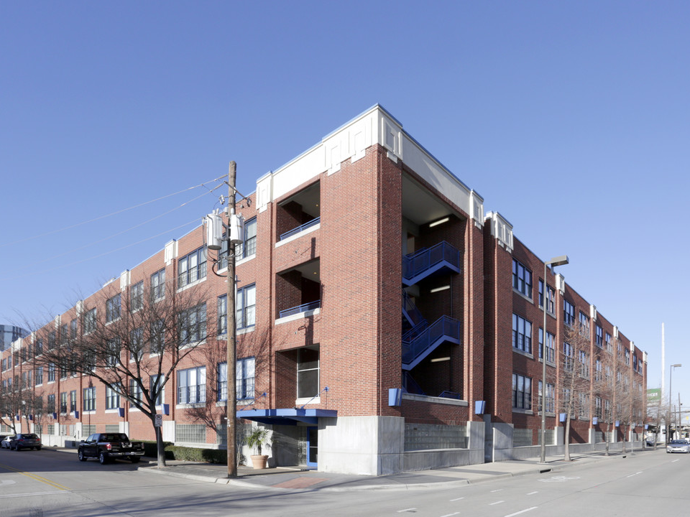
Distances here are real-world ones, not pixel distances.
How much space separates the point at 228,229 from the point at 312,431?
32.7ft

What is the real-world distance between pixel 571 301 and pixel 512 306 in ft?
56.8

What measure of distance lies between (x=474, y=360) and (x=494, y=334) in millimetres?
3958

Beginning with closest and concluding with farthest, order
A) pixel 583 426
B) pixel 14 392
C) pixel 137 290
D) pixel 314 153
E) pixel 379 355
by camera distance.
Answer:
pixel 379 355 → pixel 314 153 → pixel 137 290 → pixel 583 426 → pixel 14 392

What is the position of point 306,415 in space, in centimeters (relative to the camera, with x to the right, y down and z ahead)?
(-150, 611, 2455)

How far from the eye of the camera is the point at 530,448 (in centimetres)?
3946

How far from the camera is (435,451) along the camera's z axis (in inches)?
1067

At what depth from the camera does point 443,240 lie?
32745 millimetres

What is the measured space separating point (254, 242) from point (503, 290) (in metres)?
14.4

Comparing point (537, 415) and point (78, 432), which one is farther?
point (78, 432)

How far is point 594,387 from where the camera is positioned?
167 feet

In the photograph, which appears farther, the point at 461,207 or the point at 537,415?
the point at 537,415

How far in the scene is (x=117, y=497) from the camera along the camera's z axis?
58.5ft

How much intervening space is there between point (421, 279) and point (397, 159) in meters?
6.23

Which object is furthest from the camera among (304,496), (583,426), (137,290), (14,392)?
(14,392)

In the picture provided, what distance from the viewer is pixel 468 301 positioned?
31.5 meters

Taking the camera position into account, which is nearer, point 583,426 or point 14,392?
point 583,426

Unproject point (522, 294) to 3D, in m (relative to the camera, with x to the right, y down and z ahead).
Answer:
(11.47, 2.29, 41.08)

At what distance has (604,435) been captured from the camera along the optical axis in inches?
2393

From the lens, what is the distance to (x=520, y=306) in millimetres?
40099

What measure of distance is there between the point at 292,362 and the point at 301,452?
4.14 metres

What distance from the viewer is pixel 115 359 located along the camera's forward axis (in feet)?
103

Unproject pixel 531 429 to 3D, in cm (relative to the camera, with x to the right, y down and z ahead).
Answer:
(1198, 1097, 4094)
